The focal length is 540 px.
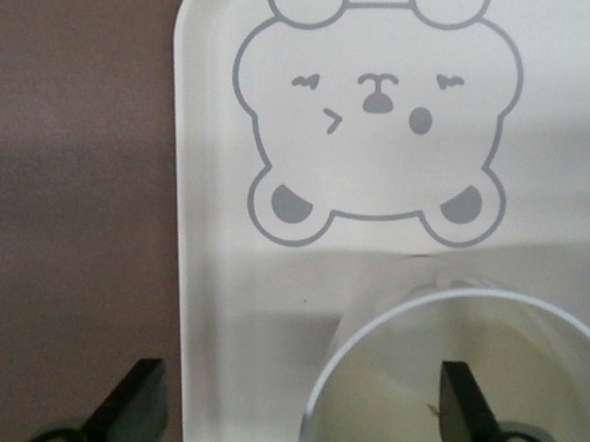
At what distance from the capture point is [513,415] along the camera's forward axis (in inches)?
7.24

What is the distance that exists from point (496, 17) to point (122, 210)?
15.4cm

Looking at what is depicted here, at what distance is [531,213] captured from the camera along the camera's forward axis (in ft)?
0.623

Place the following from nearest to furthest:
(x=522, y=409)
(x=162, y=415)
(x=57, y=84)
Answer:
(x=162, y=415) → (x=522, y=409) → (x=57, y=84)

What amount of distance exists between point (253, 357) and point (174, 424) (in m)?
0.043

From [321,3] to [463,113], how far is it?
0.064m

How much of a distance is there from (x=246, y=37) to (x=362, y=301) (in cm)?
10.4

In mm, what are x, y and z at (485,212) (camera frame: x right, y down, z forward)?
(70, -3, 191)

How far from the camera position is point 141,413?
143 mm

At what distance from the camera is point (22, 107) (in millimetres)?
205

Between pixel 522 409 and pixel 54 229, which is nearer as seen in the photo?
pixel 522 409

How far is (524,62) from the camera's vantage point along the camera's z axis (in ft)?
0.598

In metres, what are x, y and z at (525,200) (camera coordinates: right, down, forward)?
(0.084, -0.007, 0.189)

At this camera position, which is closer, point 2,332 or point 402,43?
point 402,43

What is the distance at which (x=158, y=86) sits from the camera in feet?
0.654

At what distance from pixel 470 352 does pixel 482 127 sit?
0.084m

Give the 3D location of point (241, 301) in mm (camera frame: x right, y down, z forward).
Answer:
(-20, 30, 205)

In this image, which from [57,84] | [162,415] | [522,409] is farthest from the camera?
[57,84]

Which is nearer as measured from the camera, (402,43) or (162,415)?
(162,415)

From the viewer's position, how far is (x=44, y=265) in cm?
21.3

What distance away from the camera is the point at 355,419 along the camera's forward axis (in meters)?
0.192

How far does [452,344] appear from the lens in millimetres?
199

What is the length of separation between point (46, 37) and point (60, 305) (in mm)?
101
